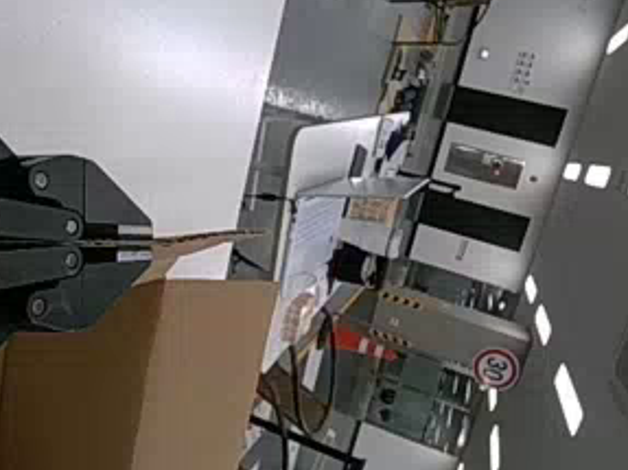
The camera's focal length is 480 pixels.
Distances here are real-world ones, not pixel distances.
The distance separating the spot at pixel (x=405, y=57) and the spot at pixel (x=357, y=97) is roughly 126.7 centimetres.
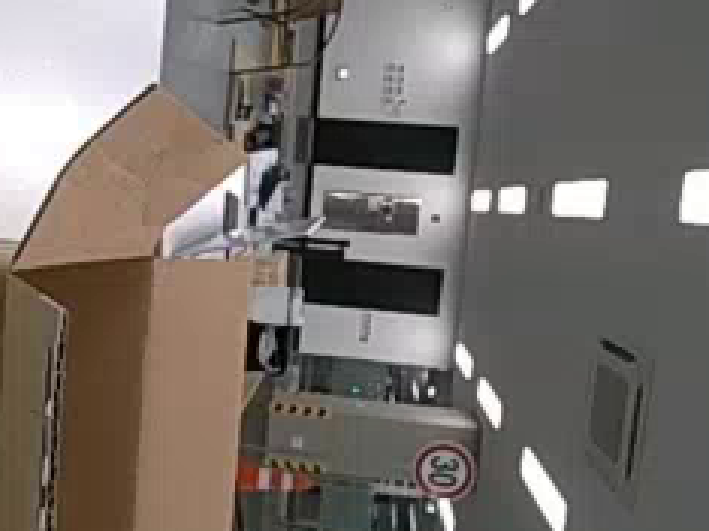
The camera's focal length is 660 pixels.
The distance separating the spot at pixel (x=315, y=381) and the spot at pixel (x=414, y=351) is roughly 169.6 centimetres.
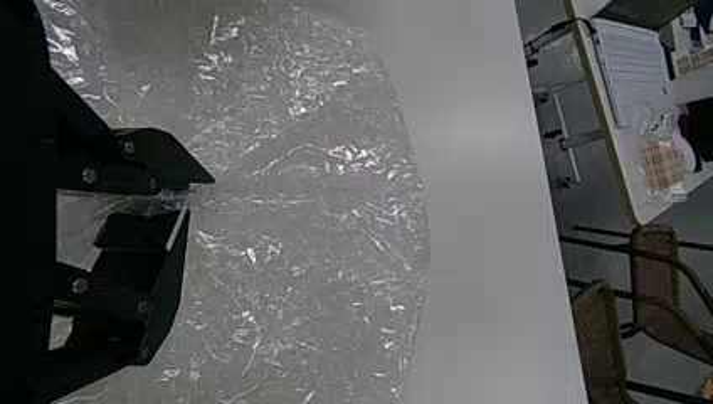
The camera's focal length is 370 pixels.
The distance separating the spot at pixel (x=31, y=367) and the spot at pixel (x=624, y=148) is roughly 94.2 centimetres.
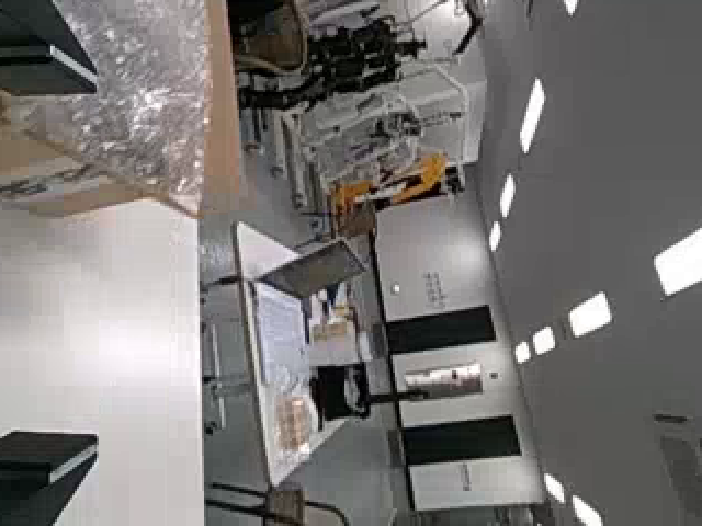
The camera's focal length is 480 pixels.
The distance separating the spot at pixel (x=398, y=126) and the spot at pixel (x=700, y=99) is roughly 211.0 centimetres.
